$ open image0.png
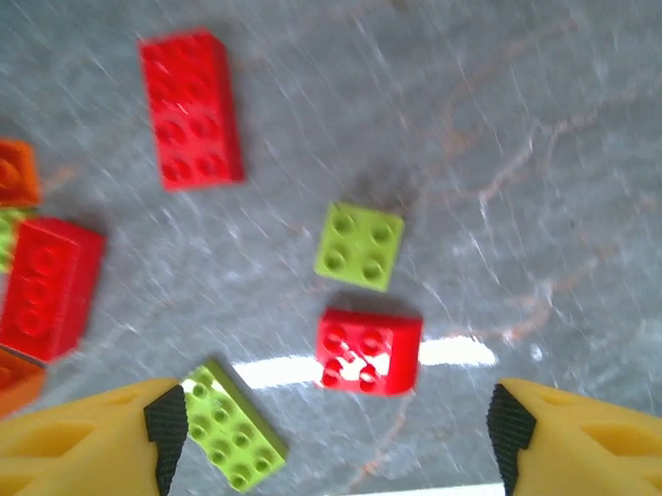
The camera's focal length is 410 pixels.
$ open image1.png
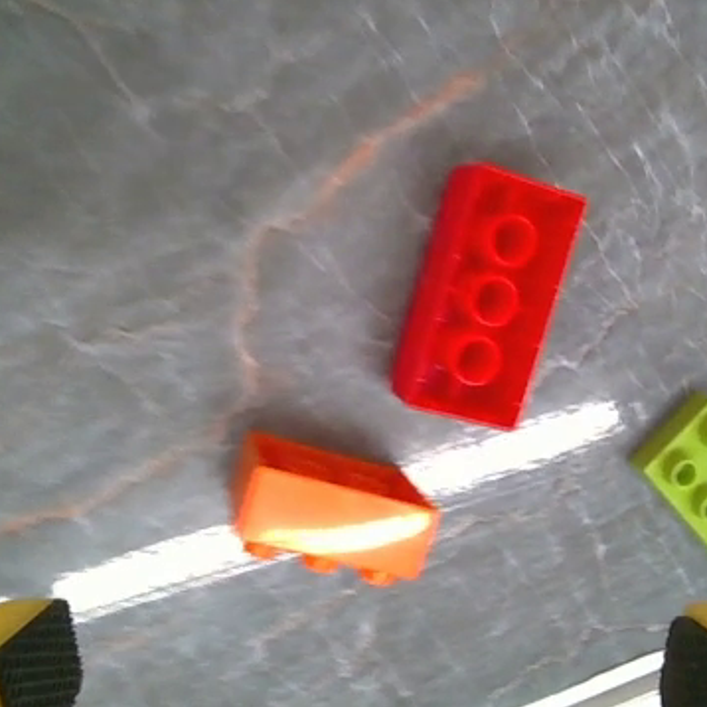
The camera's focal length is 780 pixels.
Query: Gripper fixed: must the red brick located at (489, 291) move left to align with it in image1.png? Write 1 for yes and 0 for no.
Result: 1
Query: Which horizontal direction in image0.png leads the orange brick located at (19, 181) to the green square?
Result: right
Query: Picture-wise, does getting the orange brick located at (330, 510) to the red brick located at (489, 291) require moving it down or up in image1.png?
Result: up
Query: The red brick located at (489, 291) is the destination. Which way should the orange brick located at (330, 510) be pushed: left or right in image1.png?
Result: right
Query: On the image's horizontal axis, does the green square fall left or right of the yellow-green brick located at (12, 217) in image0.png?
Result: right
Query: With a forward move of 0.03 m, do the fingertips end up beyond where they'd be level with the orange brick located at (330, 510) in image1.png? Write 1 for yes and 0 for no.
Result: 0
